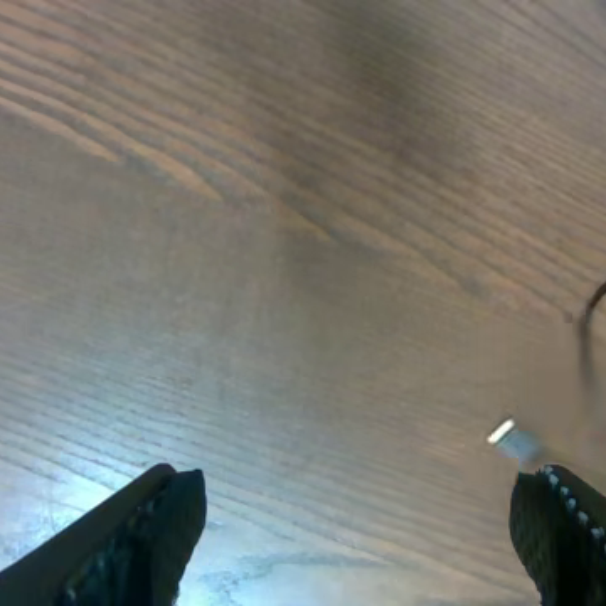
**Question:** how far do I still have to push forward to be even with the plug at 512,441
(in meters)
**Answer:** 0.218 meters

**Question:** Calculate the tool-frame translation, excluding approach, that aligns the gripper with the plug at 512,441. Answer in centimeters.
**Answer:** Right by 10.2 centimeters; down by 17.3 centimeters

